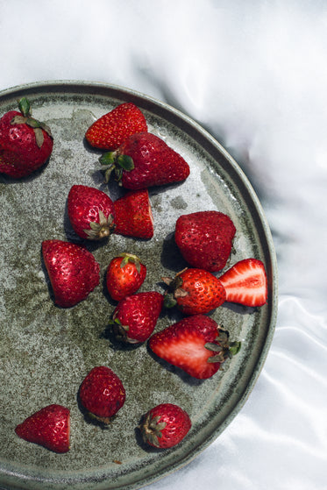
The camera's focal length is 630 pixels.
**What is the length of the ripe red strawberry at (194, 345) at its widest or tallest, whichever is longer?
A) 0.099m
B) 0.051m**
B

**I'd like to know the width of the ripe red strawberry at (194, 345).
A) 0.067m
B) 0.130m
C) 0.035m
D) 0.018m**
C

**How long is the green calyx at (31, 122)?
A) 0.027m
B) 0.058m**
A

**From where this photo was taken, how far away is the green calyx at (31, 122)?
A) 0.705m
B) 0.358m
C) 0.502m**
B

